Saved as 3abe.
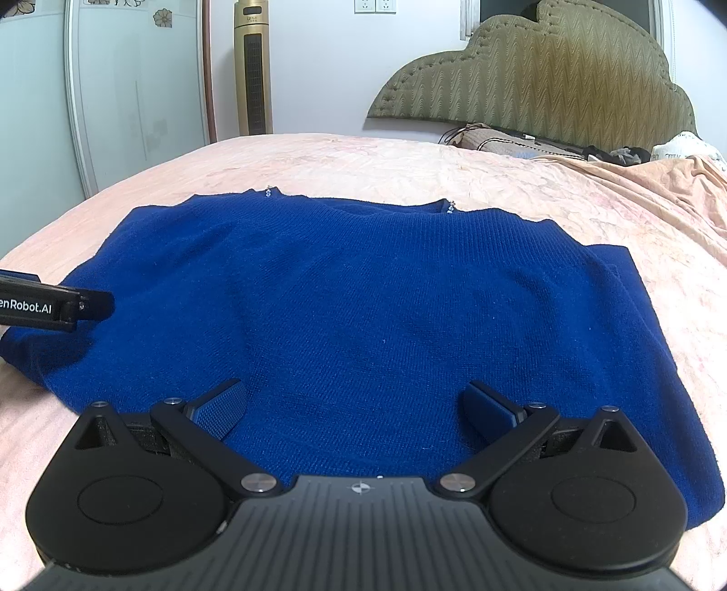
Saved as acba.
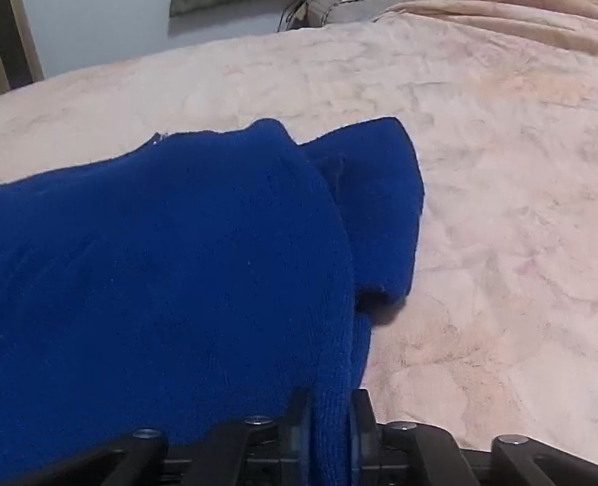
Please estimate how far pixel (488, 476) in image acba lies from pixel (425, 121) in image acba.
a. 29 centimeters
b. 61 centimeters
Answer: a
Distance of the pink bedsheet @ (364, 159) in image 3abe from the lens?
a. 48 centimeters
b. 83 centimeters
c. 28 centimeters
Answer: a
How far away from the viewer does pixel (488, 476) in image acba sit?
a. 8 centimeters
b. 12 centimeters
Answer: a
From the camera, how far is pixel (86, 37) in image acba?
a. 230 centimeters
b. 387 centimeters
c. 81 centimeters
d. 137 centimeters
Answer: d
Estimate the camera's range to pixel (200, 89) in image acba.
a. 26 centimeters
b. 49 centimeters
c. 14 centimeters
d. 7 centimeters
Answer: b
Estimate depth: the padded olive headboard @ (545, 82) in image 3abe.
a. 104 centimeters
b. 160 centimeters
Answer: a
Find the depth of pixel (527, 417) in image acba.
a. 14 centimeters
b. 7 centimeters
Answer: a
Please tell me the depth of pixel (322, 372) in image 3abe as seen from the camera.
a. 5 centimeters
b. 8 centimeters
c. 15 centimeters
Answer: c
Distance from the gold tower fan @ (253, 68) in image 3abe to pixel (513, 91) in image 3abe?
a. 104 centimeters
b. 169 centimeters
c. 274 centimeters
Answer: a
